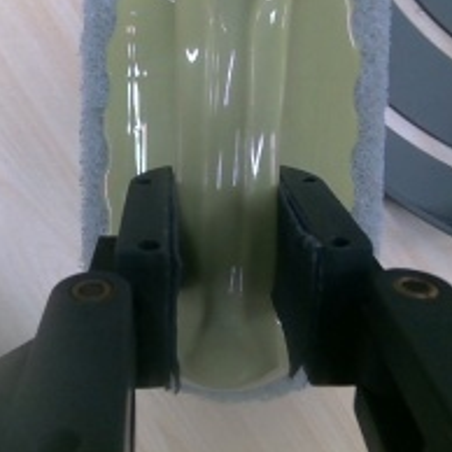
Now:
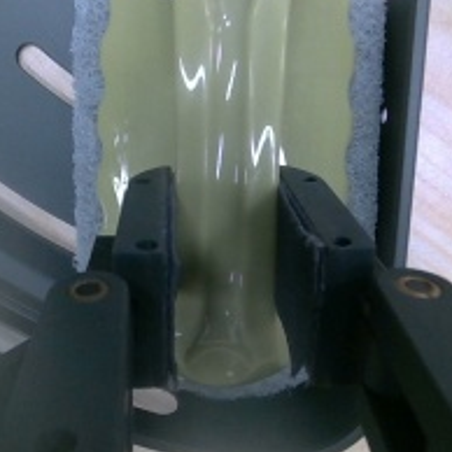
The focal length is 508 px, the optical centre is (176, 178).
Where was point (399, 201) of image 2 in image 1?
out of view
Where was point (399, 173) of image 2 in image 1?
out of view
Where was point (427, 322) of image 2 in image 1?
on the gripper
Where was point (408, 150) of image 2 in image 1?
out of view
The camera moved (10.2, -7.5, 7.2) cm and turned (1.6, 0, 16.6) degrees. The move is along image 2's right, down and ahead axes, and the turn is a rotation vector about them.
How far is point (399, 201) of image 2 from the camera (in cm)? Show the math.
Same point in image 1: out of view, so can't triangulate
Estimated depth ≈ 11.9 cm
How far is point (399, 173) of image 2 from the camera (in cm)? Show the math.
Same point in image 1: out of view, so can't triangulate
Estimated depth ≈ 11.9 cm
